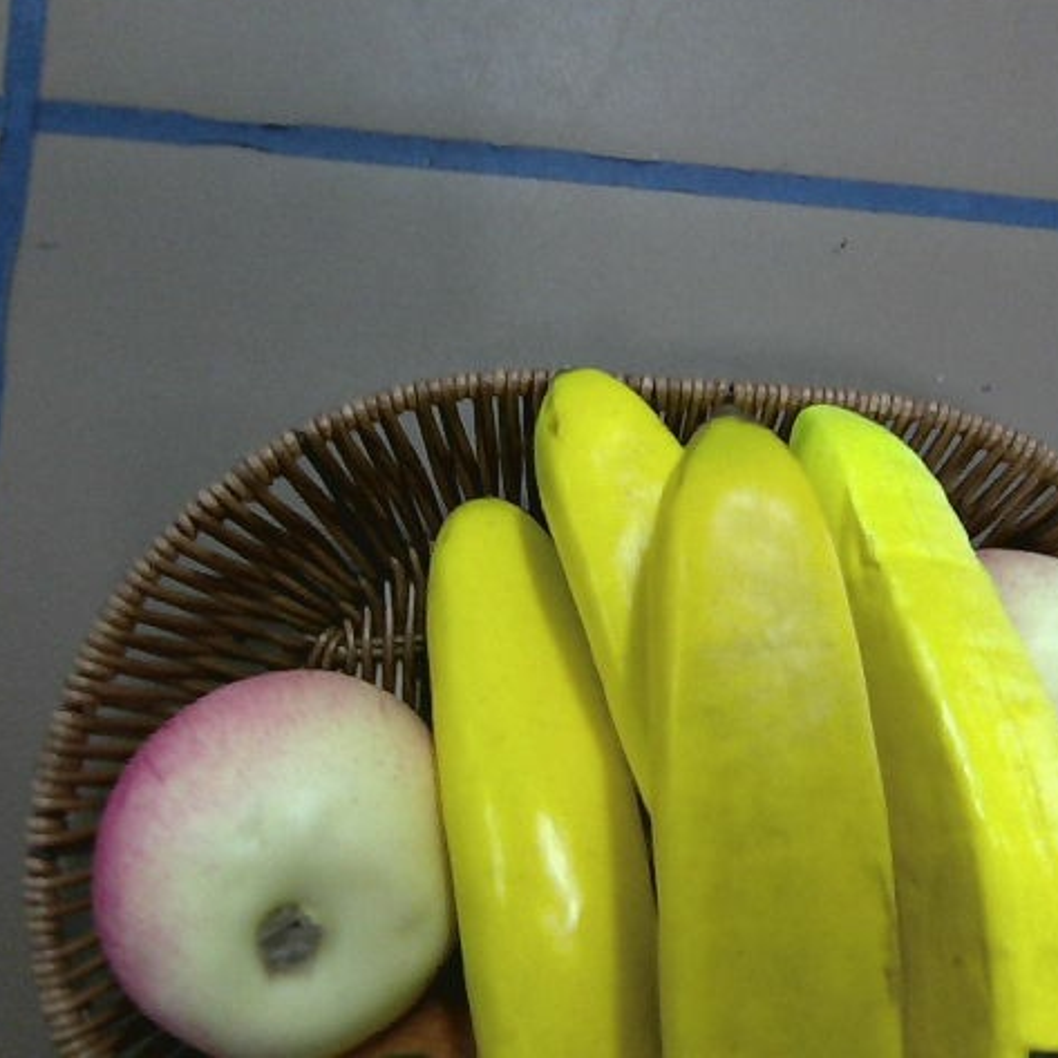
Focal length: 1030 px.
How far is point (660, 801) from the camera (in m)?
0.20
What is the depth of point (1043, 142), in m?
0.34
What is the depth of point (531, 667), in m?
0.22
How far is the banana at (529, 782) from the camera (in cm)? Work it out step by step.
Physical size ≈ 3.9 cm
Endpoints: (442, 795), (626, 769)
Apparent size = sqrt((626 - 442)^2 + (795 - 769)^2) = 186 px
Distance from the camera = focal length * physical size / apparent size = 1030 * 3.9 / 186 = 21.6 cm
